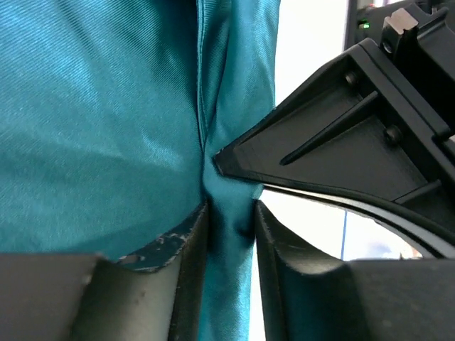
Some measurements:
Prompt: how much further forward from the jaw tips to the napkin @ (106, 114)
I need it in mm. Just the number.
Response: 6

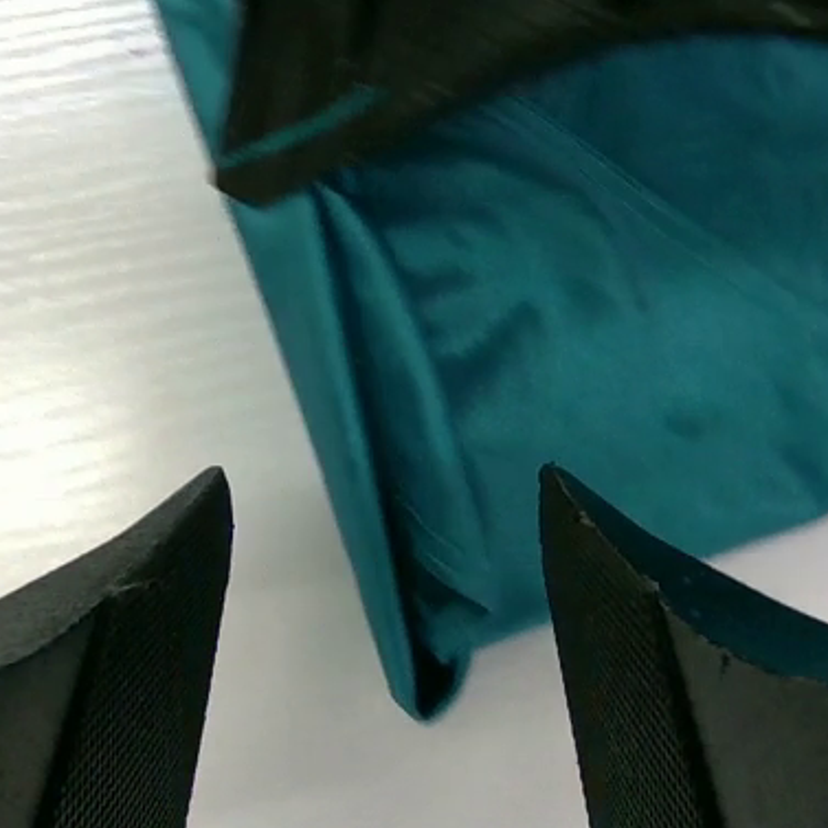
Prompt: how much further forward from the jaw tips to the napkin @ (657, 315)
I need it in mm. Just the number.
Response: 68

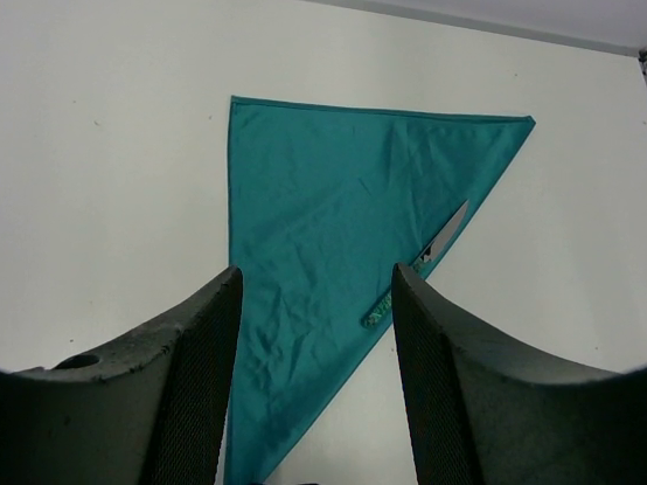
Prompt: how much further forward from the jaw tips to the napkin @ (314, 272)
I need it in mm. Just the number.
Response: 209

